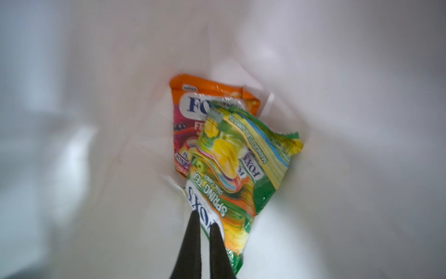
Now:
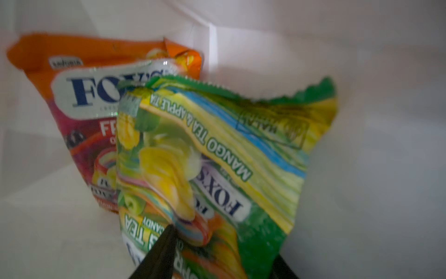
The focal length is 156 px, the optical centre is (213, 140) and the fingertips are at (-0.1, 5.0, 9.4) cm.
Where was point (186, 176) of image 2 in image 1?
[237, 156]
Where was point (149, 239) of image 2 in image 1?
[205, 186]
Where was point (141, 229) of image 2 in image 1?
[202, 180]
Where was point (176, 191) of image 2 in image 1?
[228, 163]
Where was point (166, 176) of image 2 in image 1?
[225, 156]
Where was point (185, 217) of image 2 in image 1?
[230, 176]
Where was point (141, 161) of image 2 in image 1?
[213, 145]
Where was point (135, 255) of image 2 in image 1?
[193, 193]
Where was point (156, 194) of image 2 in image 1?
[215, 164]
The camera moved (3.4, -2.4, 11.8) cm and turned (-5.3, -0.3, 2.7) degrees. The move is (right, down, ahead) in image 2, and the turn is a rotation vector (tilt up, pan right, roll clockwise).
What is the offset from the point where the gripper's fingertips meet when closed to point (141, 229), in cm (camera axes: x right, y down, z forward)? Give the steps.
Match in image 1: (202, 180)
Lens distortion: small
Without the rotation = (202, 180) rotated by (5.3, 0.3, -2.7) degrees = (205, 165)
Disparity in x = 205 - 141 = 64 px
Pixels from centre = 205 - 213 = -8 px
Depth = (focal length * move right - pixels from centre * move ahead) / disparity = (156 * 3.4 - (-8) * 11.8) / 64 = (530.4 - (-94.4)) / 64 = 624.8 / 64 = 9.8 cm
Right of the camera: about -4.5 cm
Down from the camera: about 5.2 cm
Offset = (right, down, depth) - fingertips = (-4.5, 5.2, 9.8) - (-0.1, 5.0, 9.4) = (-4.4, 0.2, 0.4) cm
Would closing now pinch that exact spot? maybe
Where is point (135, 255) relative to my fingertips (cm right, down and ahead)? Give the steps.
Match in image 1: (193, 193)
Lens distortion: small
Without the rotation = (193, 193) rotated by (5.3, 0.3, -2.7) degrees = (196, 178)
Disparity in y = 178 - 255 = -77 px
Pixels from centre = 178 - 140 = 38 px
Depth = (focal length * move down - pixels from centre * move ahead) / disparity = (156 * (-2.4) - 38 * 11.8) / (-77) = (-374.4 - 448.4) / (-77) = -822.8 / (-77) = 10.7 cm
Right of the camera: about -5.4 cm
Down from the camera: about 7.4 cm
Offset = (right, down, depth) - fingertips = (-5.4, 7.4, 10.7) - (-0.1, 5.0, 9.4) = (-5.3, 2.4, 1.3) cm
Would closing now pinch that exact spot? no
